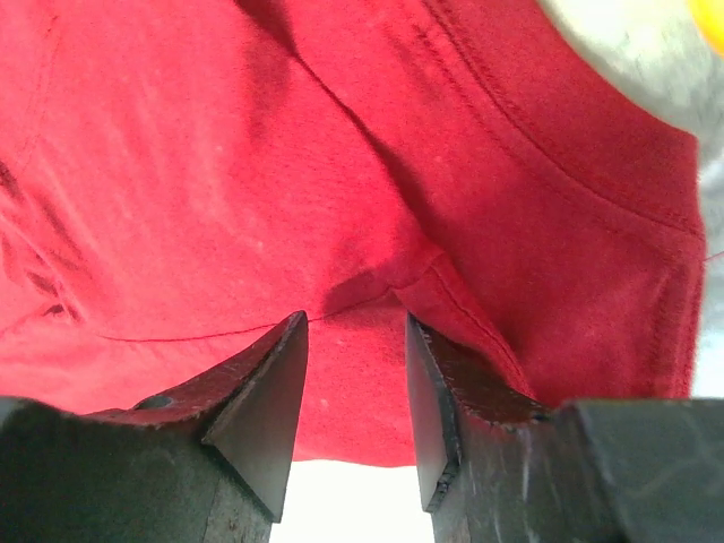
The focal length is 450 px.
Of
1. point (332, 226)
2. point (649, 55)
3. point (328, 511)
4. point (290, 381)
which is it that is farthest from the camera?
point (328, 511)

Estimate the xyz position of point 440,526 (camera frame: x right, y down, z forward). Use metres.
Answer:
(0.012, 0.044, 0.076)

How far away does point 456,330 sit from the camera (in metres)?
0.138

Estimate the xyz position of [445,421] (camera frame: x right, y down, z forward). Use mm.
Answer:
(12, 25, 72)

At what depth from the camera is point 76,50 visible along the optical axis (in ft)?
0.517

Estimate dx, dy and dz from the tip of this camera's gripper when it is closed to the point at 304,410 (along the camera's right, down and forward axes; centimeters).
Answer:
(-2.2, 3.9, 3.2)

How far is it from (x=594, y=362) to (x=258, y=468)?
0.324 ft

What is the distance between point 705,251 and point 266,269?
0.431 feet

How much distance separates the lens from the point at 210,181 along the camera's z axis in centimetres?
15.5

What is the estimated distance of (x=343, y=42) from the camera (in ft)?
0.395

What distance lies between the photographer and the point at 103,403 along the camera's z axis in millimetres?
268

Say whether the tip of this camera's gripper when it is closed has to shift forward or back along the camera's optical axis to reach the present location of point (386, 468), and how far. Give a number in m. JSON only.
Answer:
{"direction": "forward", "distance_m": 0.039}

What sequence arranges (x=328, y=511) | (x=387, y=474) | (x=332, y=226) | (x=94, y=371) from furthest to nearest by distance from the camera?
(x=94, y=371), (x=328, y=511), (x=387, y=474), (x=332, y=226)

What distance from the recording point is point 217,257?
0.170 metres

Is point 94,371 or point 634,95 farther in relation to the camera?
point 94,371

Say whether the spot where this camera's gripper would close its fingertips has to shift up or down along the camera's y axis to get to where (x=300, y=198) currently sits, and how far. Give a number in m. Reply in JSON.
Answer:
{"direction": "up", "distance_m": 0.041}

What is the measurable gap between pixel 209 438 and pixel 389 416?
11.4cm

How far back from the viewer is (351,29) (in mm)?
118

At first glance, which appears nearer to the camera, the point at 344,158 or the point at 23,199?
the point at 344,158

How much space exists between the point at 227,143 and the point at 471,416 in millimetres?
117

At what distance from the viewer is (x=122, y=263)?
19.5 centimetres

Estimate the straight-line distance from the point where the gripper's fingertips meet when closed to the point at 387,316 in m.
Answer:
0.012

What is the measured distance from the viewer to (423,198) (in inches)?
5.13

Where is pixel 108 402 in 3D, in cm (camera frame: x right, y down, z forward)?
(-15.9, 8.0, 26.5)

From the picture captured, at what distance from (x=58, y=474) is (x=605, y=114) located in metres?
0.118

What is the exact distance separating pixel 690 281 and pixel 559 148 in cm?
4.7

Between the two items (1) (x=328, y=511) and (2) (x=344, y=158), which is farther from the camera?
(1) (x=328, y=511)
